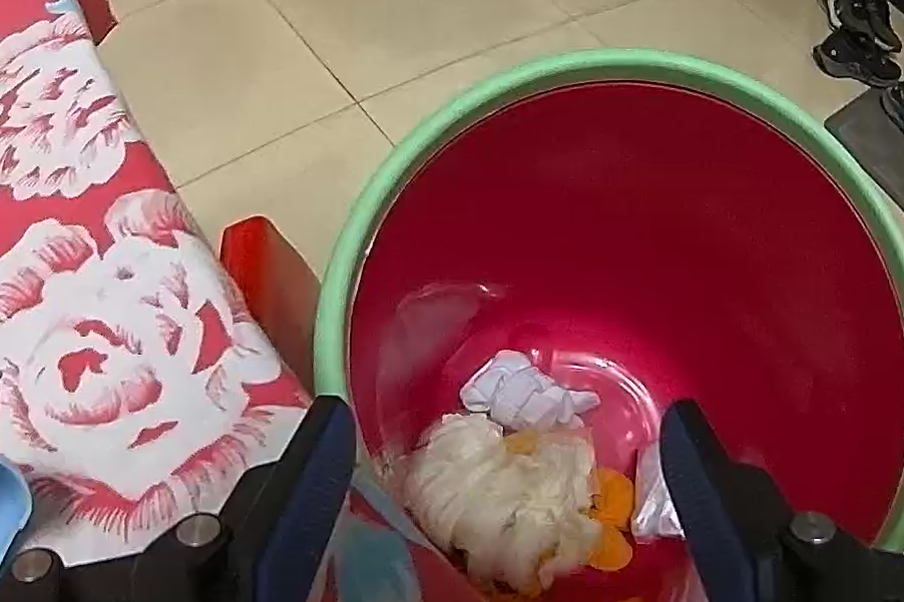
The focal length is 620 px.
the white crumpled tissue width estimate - 0.046 m
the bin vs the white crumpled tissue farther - The white crumpled tissue
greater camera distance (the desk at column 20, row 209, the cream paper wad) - The cream paper wad
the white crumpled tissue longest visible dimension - 0.071 m
